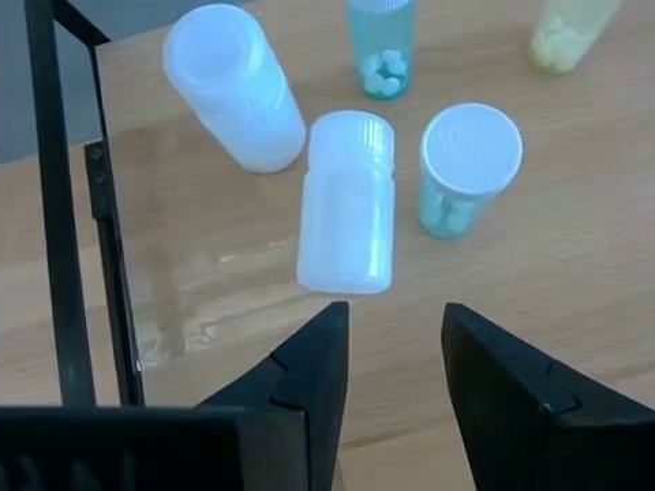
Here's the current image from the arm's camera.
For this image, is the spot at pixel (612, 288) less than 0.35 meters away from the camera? Yes
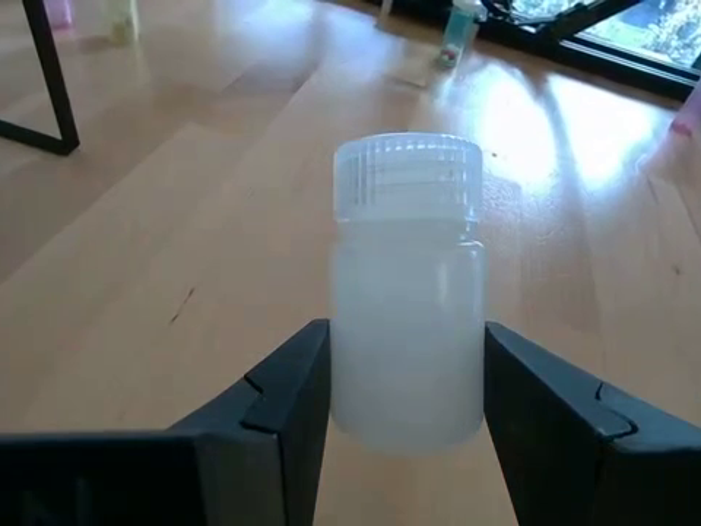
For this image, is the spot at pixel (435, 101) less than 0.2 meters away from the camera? No
